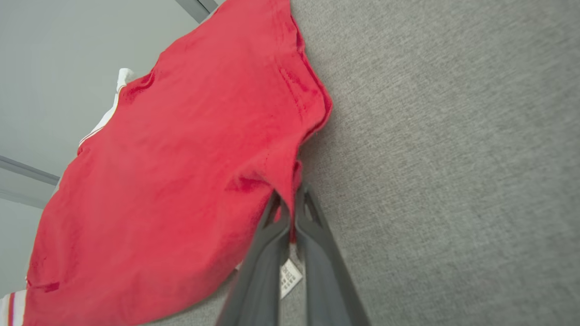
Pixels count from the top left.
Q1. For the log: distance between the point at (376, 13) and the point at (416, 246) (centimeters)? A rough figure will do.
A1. 13 cm

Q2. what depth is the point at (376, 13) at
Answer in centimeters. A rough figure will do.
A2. 15 cm

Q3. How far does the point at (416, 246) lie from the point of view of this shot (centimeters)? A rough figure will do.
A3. 10 cm

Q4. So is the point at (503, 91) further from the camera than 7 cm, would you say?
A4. yep

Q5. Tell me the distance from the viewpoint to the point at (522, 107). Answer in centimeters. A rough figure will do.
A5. 10 cm

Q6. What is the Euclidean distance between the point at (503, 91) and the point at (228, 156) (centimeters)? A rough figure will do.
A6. 15 cm

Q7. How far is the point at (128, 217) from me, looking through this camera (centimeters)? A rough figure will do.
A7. 22 cm

